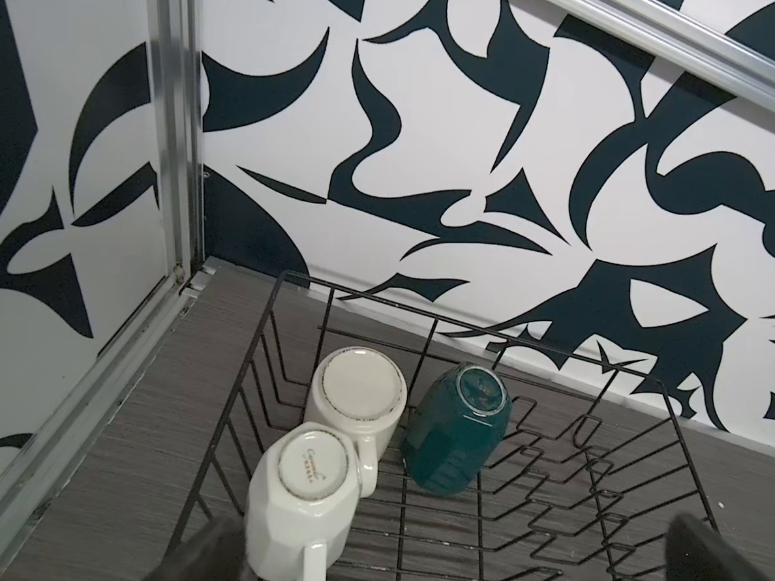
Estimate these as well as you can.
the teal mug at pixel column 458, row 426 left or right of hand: right
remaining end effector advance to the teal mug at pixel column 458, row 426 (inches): 9
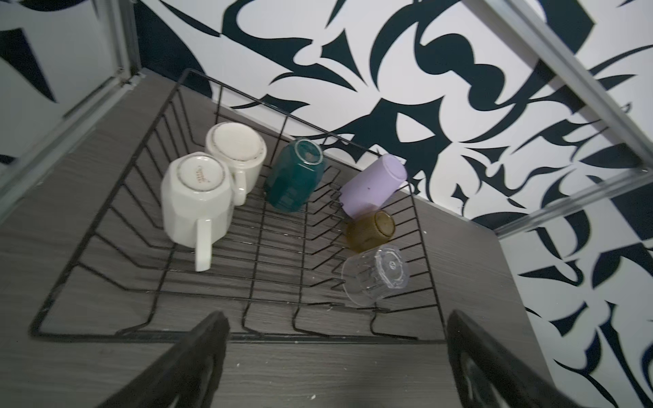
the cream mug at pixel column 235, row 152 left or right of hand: left
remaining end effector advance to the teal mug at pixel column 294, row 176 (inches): 10
